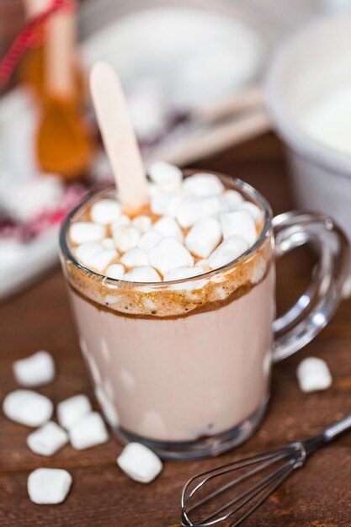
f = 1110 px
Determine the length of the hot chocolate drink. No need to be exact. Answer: 10 centimetres
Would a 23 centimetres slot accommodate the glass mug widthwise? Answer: Yes
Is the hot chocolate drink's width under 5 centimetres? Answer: No
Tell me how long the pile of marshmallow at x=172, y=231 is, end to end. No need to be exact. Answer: 7 centimetres
